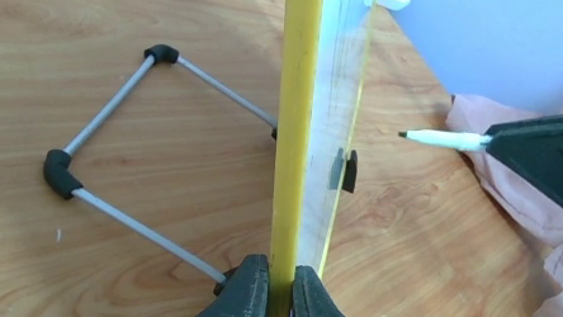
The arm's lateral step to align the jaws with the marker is 9.5 centimeters right.
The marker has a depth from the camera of 29.6 centimeters.
